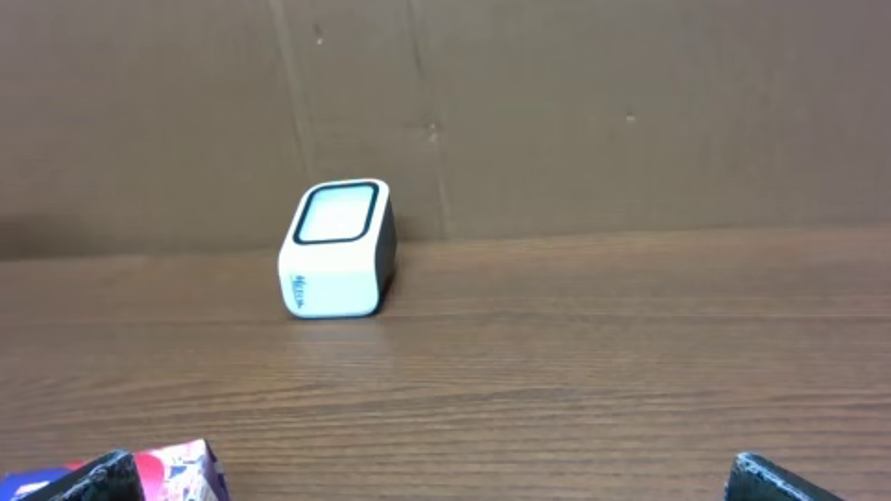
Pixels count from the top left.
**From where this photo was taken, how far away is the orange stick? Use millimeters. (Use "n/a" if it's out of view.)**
n/a

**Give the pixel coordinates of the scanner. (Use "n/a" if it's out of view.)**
column 337, row 252

